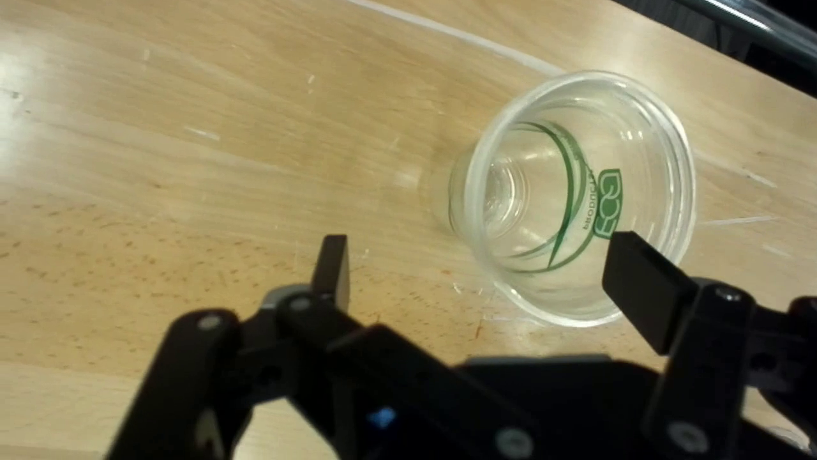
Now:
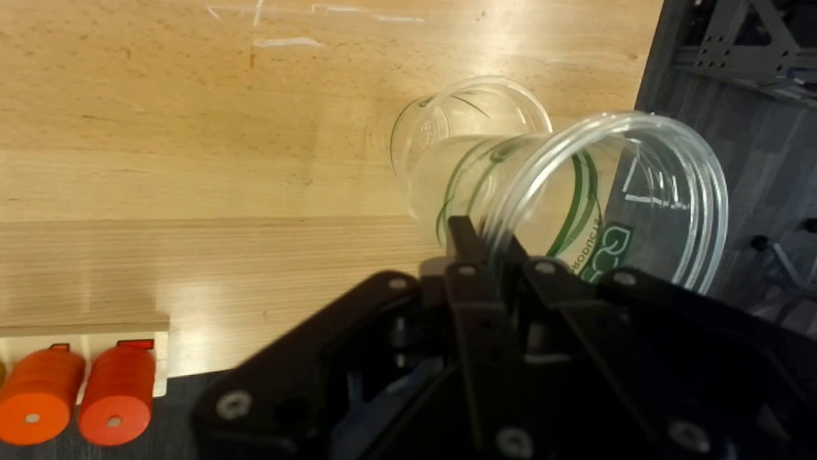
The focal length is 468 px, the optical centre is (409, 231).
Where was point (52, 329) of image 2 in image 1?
out of view
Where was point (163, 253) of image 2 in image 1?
out of view
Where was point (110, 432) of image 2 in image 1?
out of view
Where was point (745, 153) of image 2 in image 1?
out of view
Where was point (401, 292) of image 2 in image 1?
on the gripper
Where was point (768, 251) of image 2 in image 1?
out of view
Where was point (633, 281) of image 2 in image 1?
on the gripper
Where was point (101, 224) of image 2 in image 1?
out of view
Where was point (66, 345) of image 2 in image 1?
out of view
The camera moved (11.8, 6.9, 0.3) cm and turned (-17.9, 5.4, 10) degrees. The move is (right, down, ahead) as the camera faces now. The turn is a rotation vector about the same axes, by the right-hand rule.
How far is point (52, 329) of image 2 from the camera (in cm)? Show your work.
Same point in image 1: out of view, so can't triangulate
Estimated depth ≈ 29.9 cm
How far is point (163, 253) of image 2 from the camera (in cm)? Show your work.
Same point in image 1: out of view, so can't triangulate
Estimated depth ≈ 30.9 cm
